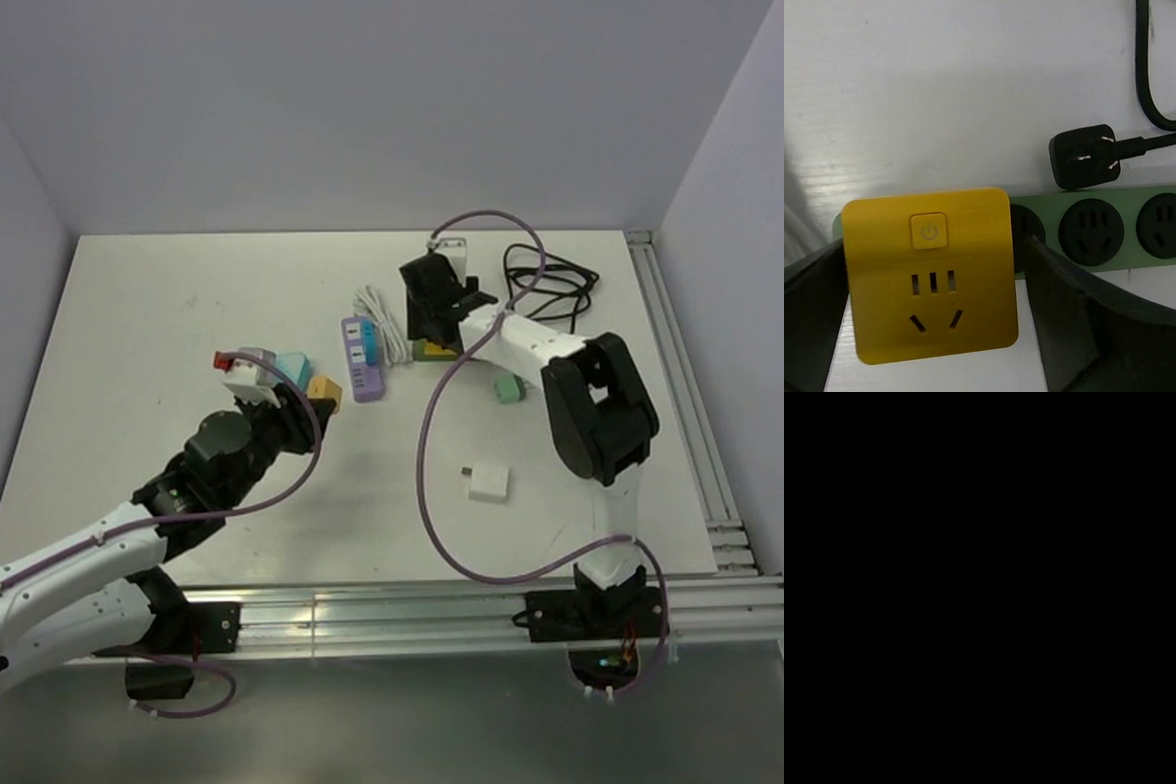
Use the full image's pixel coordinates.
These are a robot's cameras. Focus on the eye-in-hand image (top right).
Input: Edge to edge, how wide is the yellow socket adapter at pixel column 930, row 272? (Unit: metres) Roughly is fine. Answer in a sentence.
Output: To grasp the yellow socket adapter at pixel column 930, row 272, the gripper must open about 0.06m.
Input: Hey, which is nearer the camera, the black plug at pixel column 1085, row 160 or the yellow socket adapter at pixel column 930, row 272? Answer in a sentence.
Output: Depth-wise, of the black plug at pixel column 1085, row 160 and the yellow socket adapter at pixel column 930, row 272, the nearer is the yellow socket adapter.
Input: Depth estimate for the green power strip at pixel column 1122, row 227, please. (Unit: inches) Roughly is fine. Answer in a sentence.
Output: The range from the camera to the green power strip at pixel column 1122, row 227 is 7in.
